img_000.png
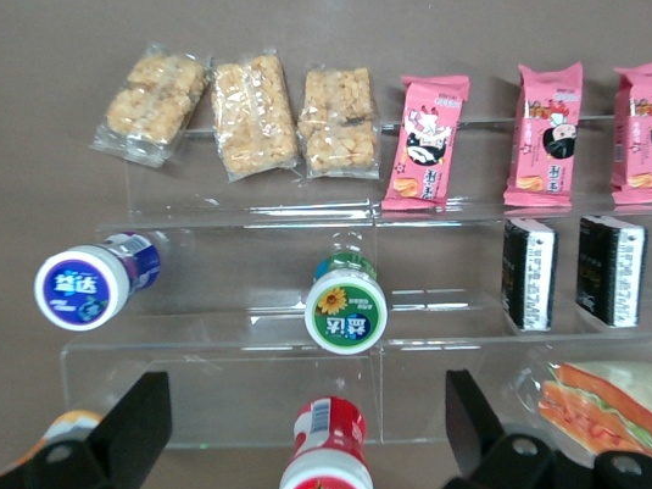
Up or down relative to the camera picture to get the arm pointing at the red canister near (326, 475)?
down

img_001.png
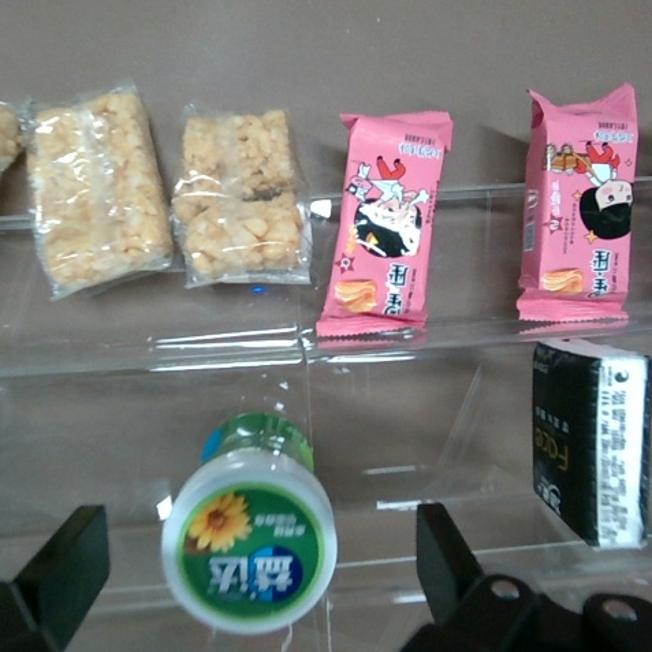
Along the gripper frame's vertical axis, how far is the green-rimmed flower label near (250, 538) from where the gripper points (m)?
0.013 down

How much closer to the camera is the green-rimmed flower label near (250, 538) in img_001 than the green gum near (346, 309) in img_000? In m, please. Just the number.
0.148

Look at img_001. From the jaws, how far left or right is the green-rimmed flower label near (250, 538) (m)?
0.006 left

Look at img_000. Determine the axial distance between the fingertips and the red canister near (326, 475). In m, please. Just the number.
0.089

